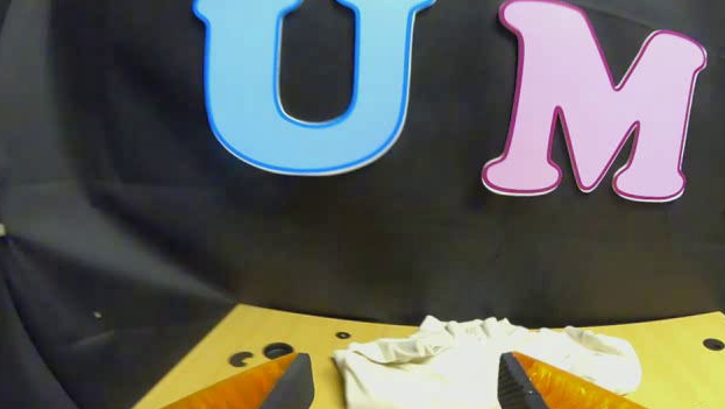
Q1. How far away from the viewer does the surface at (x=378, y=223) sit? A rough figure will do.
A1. Somewhere near 534 mm.

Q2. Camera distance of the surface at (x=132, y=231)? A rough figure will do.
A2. 623 mm.

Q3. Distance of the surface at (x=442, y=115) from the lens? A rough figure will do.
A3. About 450 mm.

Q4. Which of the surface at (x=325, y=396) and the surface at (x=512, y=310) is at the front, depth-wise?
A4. Pretty sure it's the surface at (x=325, y=396).

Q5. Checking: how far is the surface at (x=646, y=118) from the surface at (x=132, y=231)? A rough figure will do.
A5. 884 mm

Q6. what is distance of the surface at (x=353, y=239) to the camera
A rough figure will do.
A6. Close to 556 mm.

